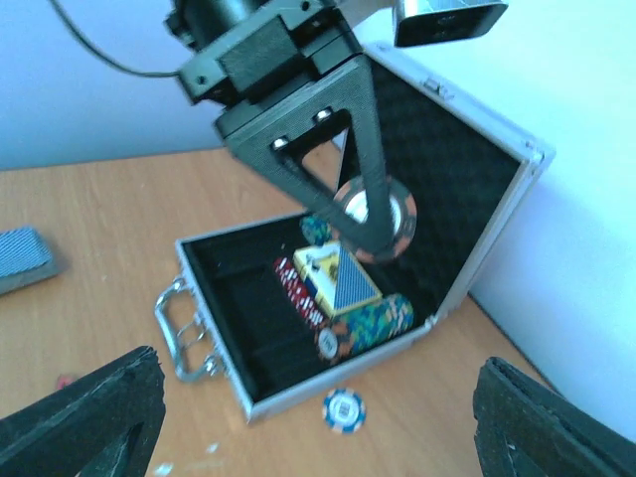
In 3D, how far are the fingertips from the metal case near (513,158)?
242 millimetres

lateral/vertical alignment correction for the chip near (343,406)
20 millimetres to the right, 232 millimetres down

Side of the handle near (209,368) with respect to the end effector: left or right?
left

In the direction the gripper is pointing, how far off is the handle near (209,368)?
173 millimetres

